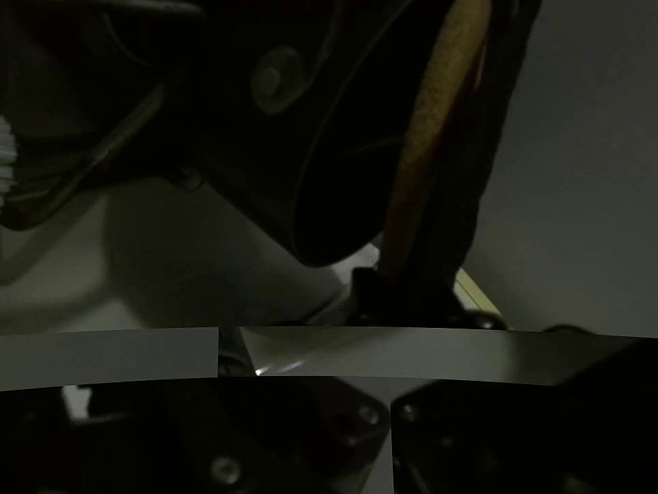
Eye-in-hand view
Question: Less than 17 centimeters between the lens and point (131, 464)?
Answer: yes

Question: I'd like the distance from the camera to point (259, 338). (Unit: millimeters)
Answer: roughly 116 millimeters

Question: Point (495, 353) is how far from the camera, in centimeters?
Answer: roughly 11.3 centimeters

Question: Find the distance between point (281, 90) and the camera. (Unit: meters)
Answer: roughly 0.179 meters

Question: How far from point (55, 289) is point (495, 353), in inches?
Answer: roughly 9.1 inches

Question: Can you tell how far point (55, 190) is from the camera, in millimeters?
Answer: roughly 230 millimeters

